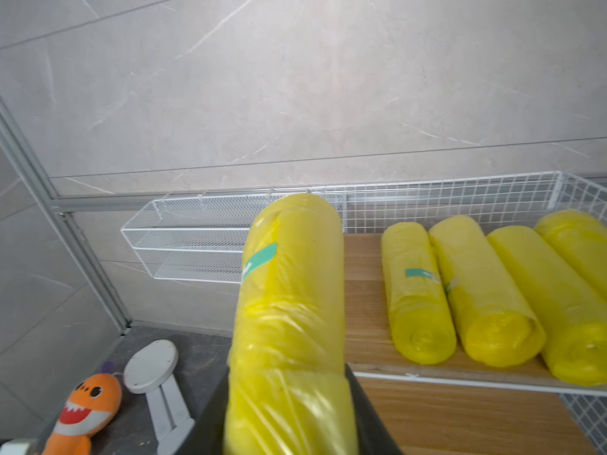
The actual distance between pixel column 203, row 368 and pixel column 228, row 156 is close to 52.2 centimetres.
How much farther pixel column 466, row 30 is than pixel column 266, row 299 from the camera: 26.6 centimetres.
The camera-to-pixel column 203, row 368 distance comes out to 66.7 centimetres.
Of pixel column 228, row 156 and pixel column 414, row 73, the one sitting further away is pixel column 228, row 156.
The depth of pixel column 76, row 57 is 46.6 centimetres.
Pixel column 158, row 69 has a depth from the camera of 44.6 centimetres.
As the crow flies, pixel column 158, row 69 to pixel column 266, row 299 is 52.6 centimetres.
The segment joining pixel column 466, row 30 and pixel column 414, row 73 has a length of 7.1 centimetres.
